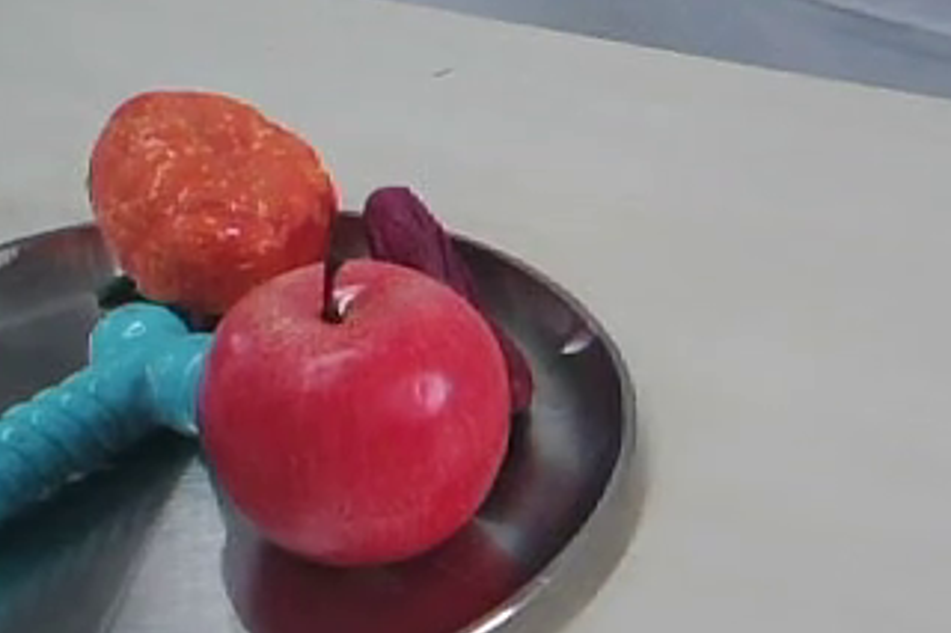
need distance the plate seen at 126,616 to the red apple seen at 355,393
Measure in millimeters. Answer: 90 mm
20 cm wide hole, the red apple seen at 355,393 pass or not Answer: yes
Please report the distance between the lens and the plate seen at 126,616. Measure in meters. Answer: 0.388 m
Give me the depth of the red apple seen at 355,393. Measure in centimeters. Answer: 36.5 cm
